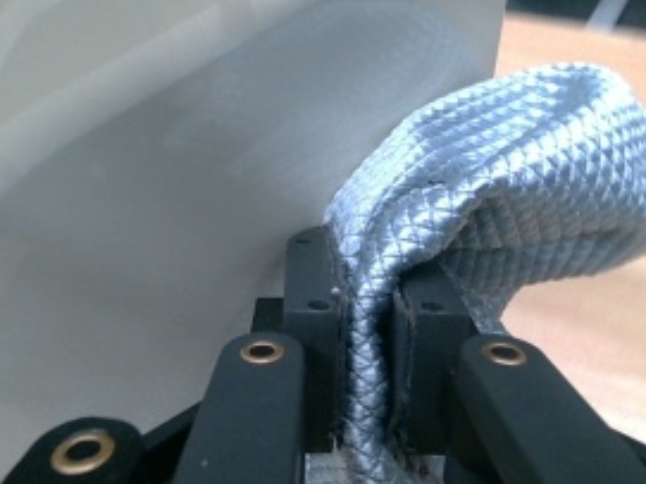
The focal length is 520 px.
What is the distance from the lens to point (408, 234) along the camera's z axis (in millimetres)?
89

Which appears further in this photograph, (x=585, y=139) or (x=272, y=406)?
(x=585, y=139)

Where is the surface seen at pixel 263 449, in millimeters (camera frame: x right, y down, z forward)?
(-6, 22, 54)

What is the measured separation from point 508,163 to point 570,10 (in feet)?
5.47

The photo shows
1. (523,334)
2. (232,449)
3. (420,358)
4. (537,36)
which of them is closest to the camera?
(232,449)

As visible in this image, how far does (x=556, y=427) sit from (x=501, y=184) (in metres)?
0.04

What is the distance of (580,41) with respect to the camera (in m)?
0.34

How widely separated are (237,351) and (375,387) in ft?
0.09

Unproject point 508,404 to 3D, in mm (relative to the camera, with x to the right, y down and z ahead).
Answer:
(22, 19, 61)

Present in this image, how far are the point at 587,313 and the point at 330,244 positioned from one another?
0.17 meters

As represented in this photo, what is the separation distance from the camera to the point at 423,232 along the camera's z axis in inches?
3.49

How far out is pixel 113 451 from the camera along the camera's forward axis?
5.6cm

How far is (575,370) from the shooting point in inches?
8.08

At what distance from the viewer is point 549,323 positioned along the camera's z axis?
0.22 m

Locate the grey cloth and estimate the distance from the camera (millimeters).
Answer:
[530,158], 89 millimeters

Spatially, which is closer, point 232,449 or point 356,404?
point 232,449

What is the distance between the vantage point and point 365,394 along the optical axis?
0.278 ft

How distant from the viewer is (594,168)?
0.09 m
